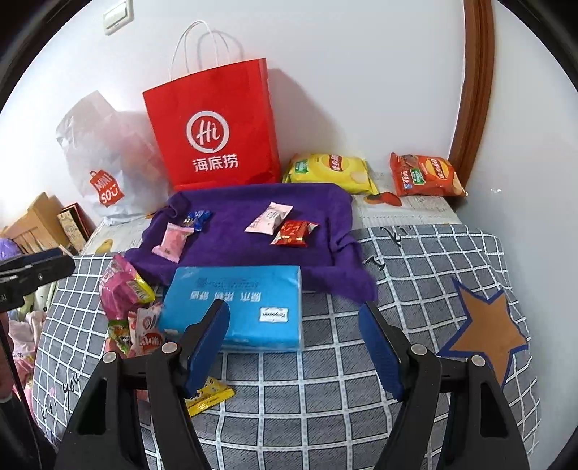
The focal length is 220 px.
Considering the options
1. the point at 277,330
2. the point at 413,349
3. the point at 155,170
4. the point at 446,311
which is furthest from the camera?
the point at 155,170

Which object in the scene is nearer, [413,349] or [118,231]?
[413,349]

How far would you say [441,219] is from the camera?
1.215ft

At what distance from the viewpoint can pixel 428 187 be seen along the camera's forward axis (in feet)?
1.343

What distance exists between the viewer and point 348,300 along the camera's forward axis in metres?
0.268

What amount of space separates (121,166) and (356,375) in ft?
1.705

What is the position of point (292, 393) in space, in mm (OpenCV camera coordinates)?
(-1, 152, 195)

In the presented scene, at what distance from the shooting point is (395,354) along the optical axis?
0.224 feet

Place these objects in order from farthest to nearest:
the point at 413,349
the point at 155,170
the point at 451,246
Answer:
the point at 155,170 > the point at 451,246 > the point at 413,349

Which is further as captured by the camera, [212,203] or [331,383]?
[212,203]

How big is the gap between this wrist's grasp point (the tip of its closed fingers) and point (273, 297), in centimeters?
8.6

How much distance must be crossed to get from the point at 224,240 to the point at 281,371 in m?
0.222

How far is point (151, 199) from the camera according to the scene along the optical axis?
0.414 meters

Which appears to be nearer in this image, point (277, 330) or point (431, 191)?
point (277, 330)

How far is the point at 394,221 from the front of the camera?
0.370 m

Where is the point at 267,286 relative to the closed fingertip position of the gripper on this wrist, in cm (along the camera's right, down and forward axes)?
(-2.8, 0.4, 9.2)

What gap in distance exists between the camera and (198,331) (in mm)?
80

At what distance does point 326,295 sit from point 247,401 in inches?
6.29

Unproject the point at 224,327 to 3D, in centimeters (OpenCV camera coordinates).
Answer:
(-3.3, 3.9, 9.8)

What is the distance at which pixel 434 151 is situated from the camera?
1.481 feet

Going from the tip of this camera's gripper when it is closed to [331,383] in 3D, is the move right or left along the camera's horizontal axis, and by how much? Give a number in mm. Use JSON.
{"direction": "right", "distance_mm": 39}

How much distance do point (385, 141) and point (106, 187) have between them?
652 mm

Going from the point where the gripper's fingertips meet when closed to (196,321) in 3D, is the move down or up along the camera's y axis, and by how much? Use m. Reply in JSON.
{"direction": "down", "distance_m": 0.038}

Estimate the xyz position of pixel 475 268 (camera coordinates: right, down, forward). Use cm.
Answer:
(30.2, 3.7, 27.7)

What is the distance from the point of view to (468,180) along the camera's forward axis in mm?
435

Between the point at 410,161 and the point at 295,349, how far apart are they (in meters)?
0.451

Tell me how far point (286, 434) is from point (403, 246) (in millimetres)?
301
